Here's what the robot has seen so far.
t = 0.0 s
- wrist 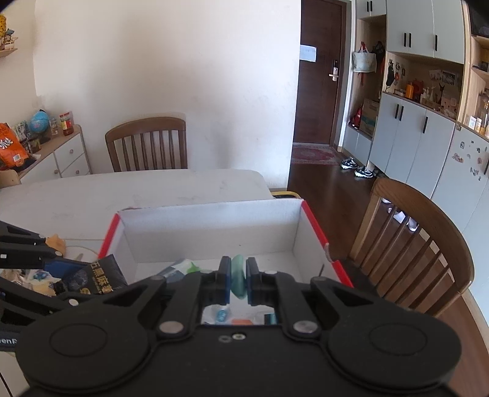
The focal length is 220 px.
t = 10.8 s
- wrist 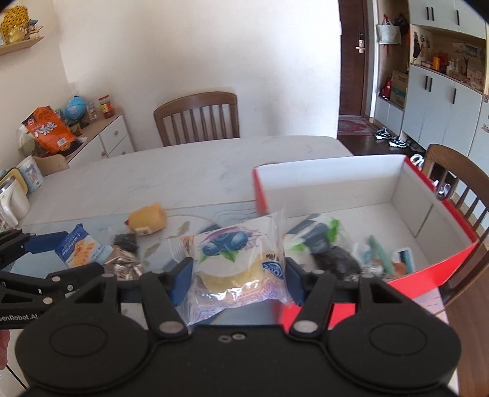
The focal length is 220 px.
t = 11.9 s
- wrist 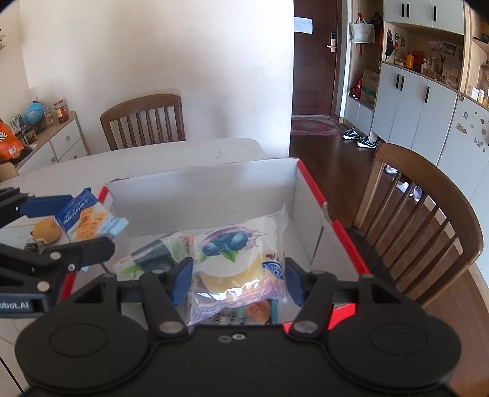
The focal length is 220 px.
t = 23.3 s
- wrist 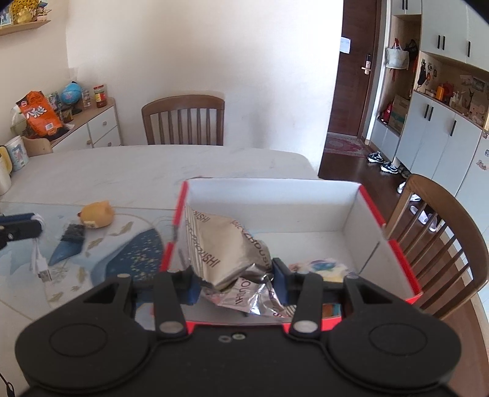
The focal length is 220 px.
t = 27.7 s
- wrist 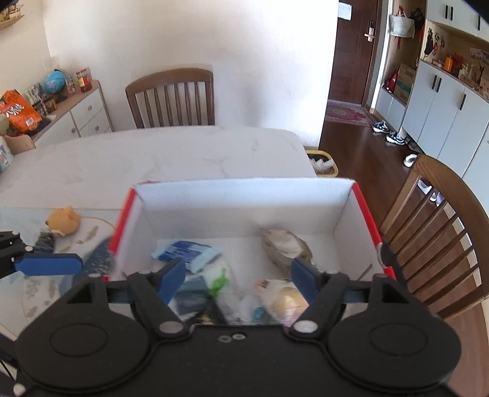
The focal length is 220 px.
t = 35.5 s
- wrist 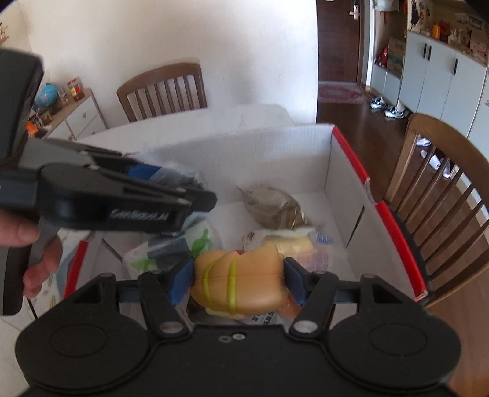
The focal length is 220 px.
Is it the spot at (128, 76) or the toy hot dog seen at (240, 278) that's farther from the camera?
The spot at (128, 76)
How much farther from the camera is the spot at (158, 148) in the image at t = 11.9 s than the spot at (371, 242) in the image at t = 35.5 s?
39.8 centimeters
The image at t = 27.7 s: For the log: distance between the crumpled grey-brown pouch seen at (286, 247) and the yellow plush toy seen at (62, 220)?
36.4 centimeters
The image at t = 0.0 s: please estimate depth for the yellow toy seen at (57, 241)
32.3 centimeters
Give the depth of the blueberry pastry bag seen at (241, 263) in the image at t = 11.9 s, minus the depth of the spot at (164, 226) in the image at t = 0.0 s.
-18.7 centimeters
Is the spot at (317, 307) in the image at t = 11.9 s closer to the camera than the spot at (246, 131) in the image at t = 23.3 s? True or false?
True
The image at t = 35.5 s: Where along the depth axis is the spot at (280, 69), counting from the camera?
100.0 centimeters
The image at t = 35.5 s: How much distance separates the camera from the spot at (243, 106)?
52.8 centimeters
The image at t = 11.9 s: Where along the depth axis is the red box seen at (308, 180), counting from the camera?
26.7 centimeters
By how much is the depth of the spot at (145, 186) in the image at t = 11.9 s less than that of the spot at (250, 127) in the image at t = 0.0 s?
91.4 centimeters
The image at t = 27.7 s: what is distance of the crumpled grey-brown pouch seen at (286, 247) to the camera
26.4 centimeters
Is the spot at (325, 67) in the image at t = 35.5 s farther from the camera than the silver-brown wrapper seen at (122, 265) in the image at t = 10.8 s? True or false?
True
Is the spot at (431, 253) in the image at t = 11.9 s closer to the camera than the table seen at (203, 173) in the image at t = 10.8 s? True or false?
False
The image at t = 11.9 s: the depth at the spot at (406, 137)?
154.2 centimeters
